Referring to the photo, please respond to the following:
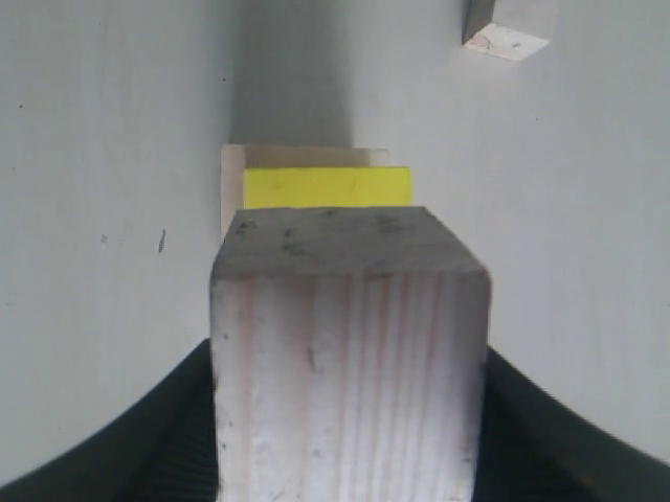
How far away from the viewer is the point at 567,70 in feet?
1.145

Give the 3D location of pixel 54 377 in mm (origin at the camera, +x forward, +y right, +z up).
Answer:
(304, -162, -85)

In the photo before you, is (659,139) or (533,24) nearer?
(533,24)

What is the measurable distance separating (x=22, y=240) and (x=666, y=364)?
426 mm

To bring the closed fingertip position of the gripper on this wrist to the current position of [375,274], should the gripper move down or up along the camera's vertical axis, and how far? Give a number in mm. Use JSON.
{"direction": "up", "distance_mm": 27}

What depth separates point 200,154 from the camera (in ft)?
1.033

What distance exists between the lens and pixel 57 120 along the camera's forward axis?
0.303 m

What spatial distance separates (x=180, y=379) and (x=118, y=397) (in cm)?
24.9

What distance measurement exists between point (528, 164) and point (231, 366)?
1.010ft

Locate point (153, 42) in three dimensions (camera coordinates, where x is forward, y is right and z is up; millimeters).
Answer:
(311, -107, 113)

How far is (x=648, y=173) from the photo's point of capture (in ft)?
1.179

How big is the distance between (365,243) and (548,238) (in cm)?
28.9

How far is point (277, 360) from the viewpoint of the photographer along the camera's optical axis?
8.3cm

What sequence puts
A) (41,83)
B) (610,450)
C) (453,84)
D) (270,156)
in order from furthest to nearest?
(453,84) > (41,83) > (270,156) > (610,450)

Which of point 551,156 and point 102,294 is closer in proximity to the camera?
point 102,294

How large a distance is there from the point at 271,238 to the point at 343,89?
0.813 ft

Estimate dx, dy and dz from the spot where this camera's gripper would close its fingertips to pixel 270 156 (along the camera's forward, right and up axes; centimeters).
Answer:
(11.9, -3.1, 6.8)

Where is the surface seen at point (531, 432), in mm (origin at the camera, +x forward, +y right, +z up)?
(75, 28, -29)

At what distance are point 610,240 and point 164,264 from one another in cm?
29.5

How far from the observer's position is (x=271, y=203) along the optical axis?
0.180 meters

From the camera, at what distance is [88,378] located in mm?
307

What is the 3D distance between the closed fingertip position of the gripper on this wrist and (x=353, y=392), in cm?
3.4

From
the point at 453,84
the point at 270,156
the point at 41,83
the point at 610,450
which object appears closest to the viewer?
the point at 610,450

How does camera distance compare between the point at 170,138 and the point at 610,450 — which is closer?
the point at 610,450

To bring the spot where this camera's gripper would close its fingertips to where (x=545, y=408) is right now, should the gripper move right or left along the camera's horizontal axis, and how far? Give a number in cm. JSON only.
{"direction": "right", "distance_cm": 3.2}

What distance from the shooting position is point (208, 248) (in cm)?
31.6

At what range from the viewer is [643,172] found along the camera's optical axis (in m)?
0.359
